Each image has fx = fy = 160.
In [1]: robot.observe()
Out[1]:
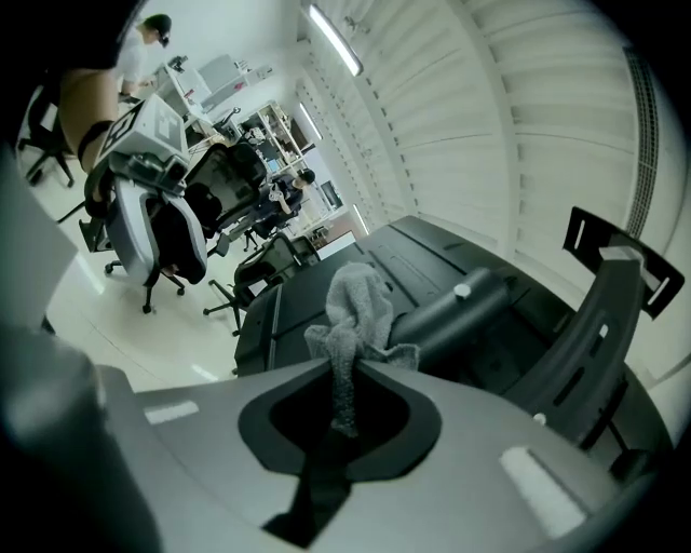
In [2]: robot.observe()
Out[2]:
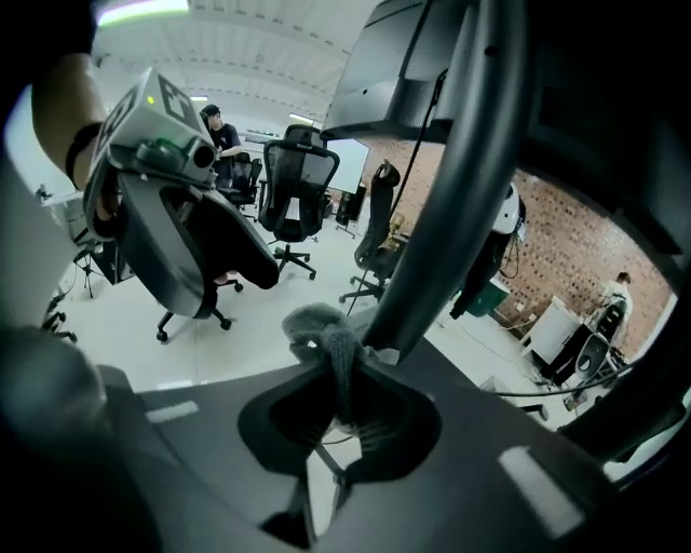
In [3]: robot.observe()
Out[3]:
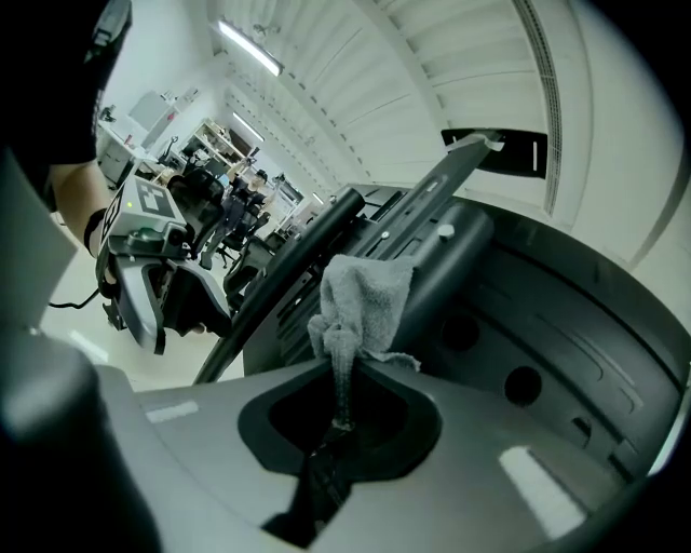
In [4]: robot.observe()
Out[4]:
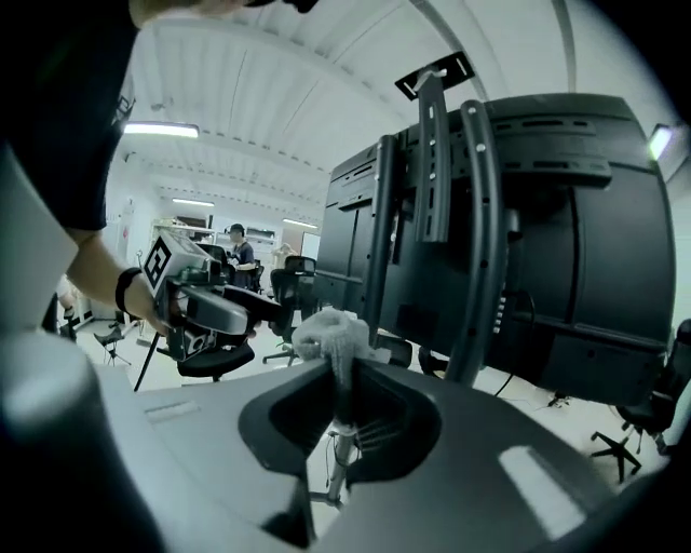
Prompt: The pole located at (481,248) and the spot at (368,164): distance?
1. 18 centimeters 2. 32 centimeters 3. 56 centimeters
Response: 3. 56 centimeters

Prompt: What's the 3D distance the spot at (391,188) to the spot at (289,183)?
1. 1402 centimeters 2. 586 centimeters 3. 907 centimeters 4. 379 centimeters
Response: 4. 379 centimeters

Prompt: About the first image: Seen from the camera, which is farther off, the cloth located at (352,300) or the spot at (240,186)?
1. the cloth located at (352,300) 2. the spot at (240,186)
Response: 2. the spot at (240,186)

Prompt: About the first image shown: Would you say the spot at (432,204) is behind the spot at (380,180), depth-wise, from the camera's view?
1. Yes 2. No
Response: 2. No

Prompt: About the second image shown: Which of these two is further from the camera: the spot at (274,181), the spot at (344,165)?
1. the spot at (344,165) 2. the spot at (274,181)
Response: 1. the spot at (344,165)

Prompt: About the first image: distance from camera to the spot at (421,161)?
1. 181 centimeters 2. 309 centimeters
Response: 1. 181 centimeters

